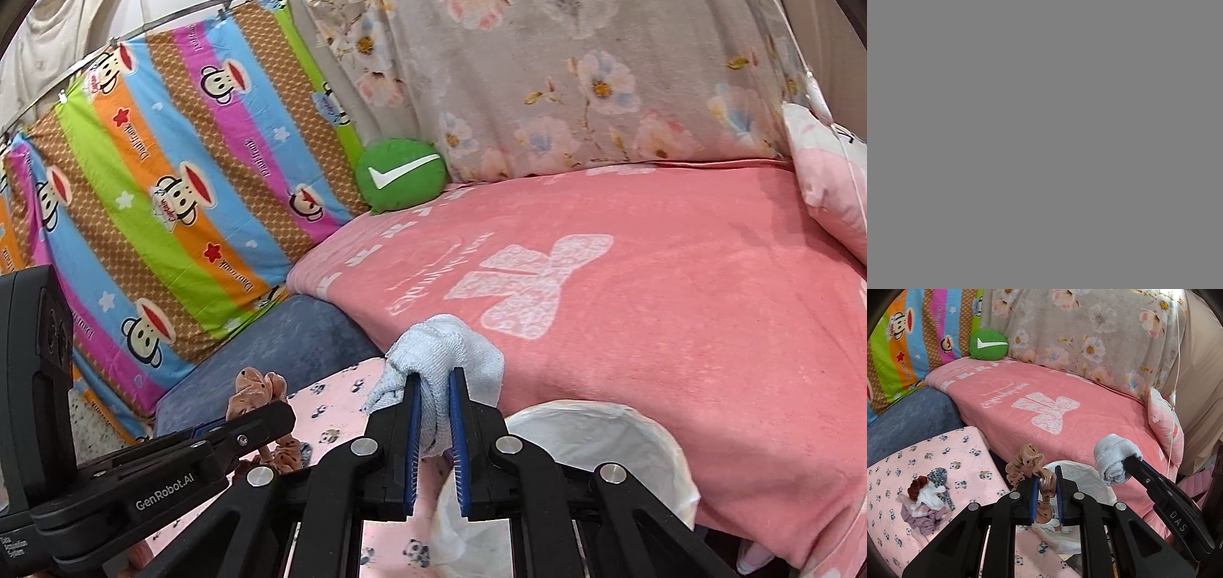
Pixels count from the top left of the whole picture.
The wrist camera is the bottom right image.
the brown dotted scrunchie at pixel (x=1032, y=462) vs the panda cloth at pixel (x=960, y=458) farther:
panda cloth
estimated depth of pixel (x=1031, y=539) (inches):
8.9
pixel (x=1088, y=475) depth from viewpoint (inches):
15.4
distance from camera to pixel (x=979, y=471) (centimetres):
32.2
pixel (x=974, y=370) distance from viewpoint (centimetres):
70.1
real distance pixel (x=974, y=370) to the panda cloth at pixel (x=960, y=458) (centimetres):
62.8
